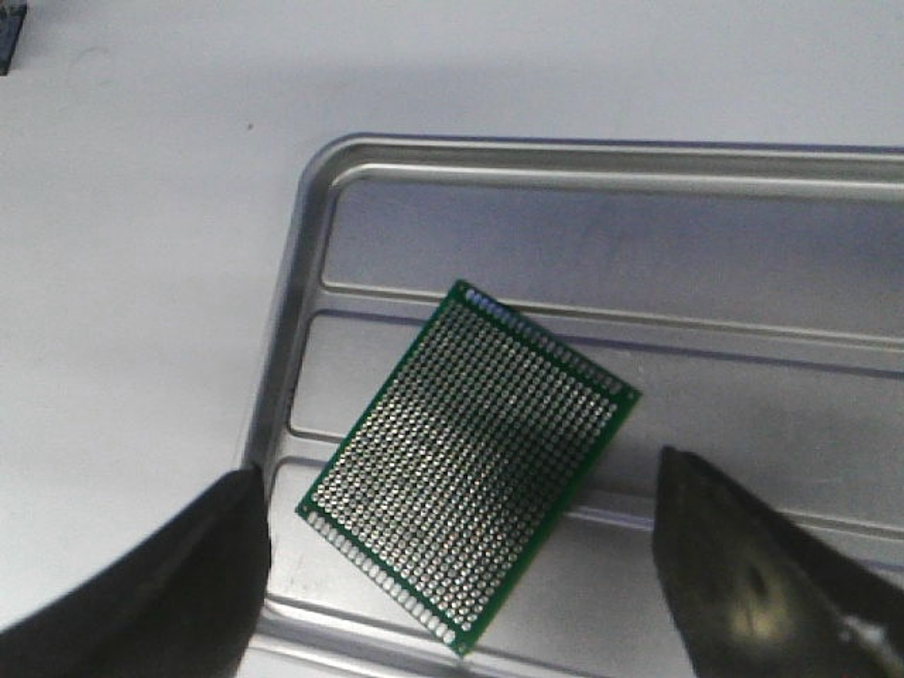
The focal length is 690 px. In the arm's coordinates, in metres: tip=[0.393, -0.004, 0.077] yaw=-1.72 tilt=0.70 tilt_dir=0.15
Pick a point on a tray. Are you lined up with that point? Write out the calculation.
Tray: at (729, 278)
Going straight down, the gripper lands at: (526, 520)
Error right in the picture ≈ 0.060 m
Error up in the picture ≈ 0.061 m
Picture right, in the arm's axes = (cos(yaw), sin(yaw)) = (cos(-1.72), sin(-1.72)) = (-0.149, -0.989)
Picture up, in the arm's axes = (-sin(yaw), cos(yaw)) = (0.989, -0.149)
Move = error right × picture right + error up × picture up = 0.060 × (-0.149, -0.989) + 0.061 × (0.989, -0.149) = (0.051, -0.068) m
Target = tip + move = (0.393, -0.004) + (0.051, -0.068) = (0.444, -0.072) m
Distance to move = √(0.051² + (-0.068)²) = 0.085 m
Lined up (within 0.02 m)? 0.085 ≥ 0.02, so no
